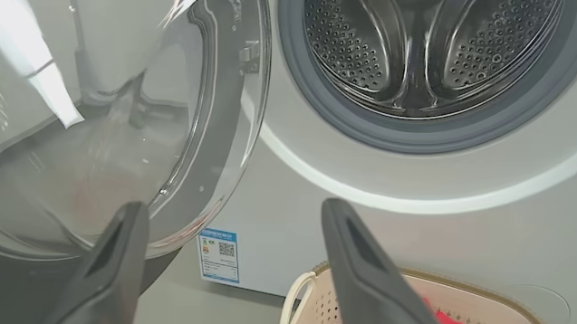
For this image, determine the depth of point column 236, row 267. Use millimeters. Along the camera's viewing axis, point column 236, row 267 is 688 mm out.
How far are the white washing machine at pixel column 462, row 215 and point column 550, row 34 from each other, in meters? A string stretched from the white washing machine at pixel column 462, row 215 to point column 550, row 34 would measure 0.230 m.
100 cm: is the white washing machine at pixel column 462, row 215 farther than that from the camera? no
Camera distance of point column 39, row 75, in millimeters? The depth of point column 39, row 75 is 245 mm.
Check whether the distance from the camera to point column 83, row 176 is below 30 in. yes
